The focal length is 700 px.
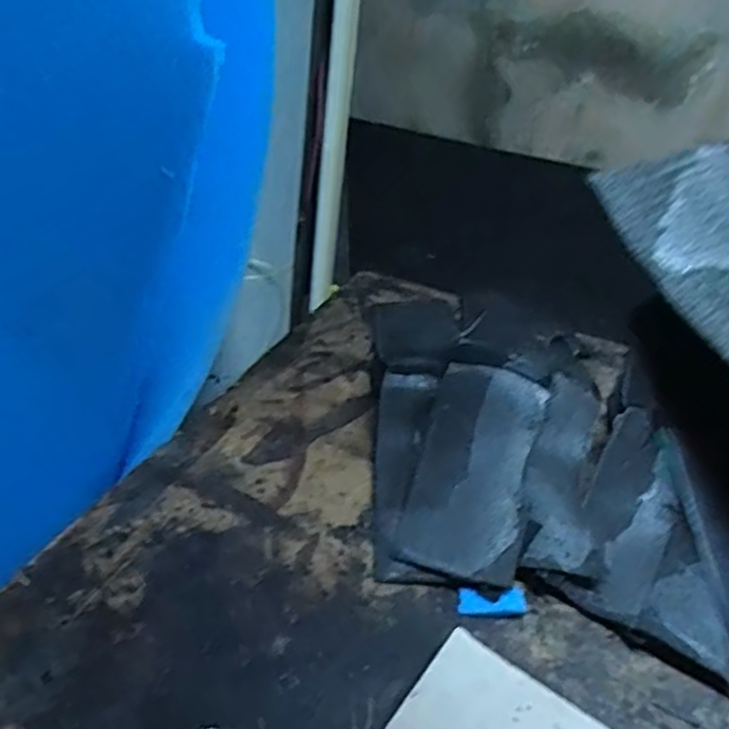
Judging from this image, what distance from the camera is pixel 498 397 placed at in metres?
0.541

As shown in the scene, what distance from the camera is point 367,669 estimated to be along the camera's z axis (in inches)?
17.12

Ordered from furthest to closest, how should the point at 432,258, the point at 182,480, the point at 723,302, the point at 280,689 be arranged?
1. the point at 432,258
2. the point at 182,480
3. the point at 280,689
4. the point at 723,302

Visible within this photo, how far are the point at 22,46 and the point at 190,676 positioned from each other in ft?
1.345

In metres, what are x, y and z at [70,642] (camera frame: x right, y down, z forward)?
(-0.188, 0.178, 0.446)

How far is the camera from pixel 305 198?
0.724 m

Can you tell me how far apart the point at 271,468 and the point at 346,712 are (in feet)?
0.693

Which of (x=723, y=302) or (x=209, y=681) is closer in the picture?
(x=723, y=302)

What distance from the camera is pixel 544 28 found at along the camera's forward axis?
64.6 centimetres

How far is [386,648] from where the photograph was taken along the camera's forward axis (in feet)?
1.466

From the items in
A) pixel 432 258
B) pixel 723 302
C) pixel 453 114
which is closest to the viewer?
pixel 723 302

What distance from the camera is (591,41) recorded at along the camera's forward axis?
0.632m

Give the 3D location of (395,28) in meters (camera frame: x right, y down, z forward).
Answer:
(0.032, -0.344, 0.712)

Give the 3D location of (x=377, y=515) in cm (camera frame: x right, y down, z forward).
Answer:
(1.0, 11.5, 53.0)

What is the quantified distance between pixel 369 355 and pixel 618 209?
487mm

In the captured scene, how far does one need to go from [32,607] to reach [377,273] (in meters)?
0.504

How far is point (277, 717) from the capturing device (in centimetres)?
40.9

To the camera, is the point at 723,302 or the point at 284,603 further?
the point at 284,603

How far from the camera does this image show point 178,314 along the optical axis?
1.918 feet

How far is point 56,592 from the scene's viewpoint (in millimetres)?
475

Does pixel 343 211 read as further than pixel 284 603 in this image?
Yes

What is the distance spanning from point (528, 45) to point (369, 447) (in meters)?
0.409

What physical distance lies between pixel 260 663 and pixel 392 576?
0.107 metres
